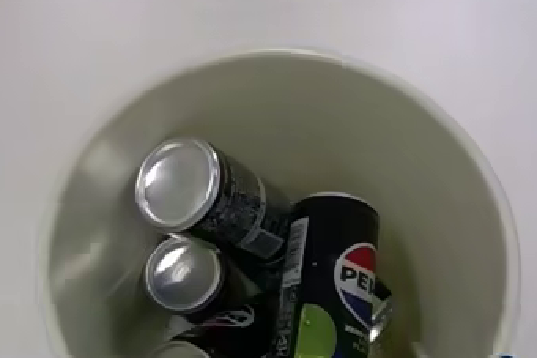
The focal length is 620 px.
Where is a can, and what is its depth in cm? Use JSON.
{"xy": [322, 331], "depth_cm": 31.3}
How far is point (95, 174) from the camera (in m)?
0.295
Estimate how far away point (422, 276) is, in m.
0.353
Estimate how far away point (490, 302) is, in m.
0.273
